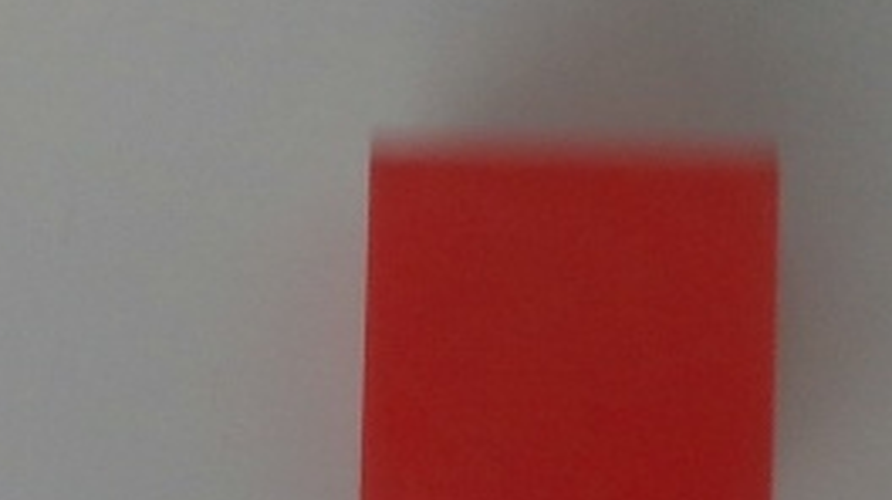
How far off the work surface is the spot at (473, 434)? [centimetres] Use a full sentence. Measured up from the work surface, the spot at (473, 434) is at 5.8cm.
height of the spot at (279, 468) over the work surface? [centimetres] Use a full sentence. Relative to the work surface, the height of the spot at (279, 468) is 0.0cm.
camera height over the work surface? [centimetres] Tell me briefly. The lens's height over the work surface is 24.2cm.
